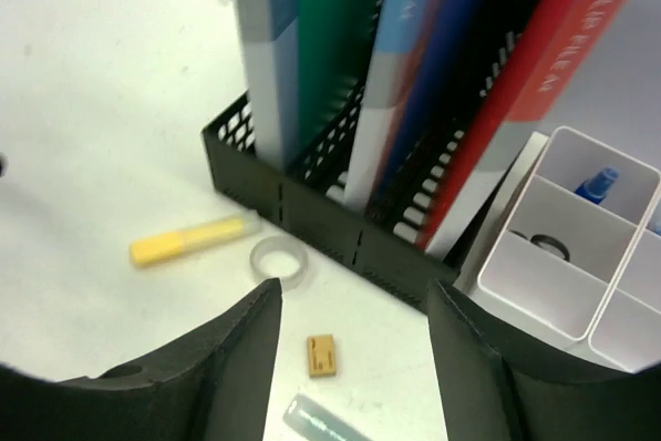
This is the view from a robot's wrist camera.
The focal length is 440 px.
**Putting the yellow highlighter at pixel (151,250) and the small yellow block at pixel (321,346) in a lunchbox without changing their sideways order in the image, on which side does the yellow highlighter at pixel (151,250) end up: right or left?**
Left.

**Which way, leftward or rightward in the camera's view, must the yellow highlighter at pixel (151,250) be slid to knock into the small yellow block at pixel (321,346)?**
Rightward.

